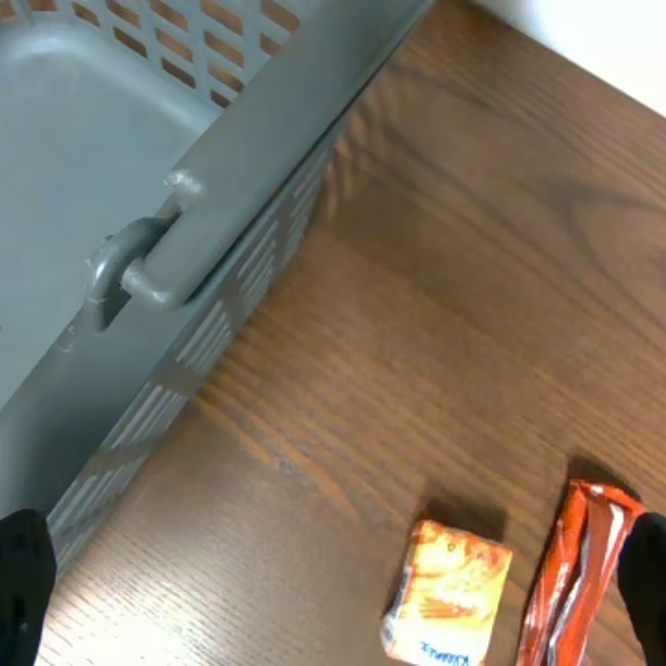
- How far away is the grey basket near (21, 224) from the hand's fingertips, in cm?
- My estimate: 31.0cm.
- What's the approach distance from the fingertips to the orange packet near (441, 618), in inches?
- The orange packet near (441, 618) is 5.9in ahead.
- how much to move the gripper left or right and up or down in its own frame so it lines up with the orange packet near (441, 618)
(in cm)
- It's 5.9cm right and 20.7cm down in the gripper's frame.
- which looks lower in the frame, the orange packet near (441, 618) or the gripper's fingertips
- The orange packet near (441, 618) is lower in the frame.
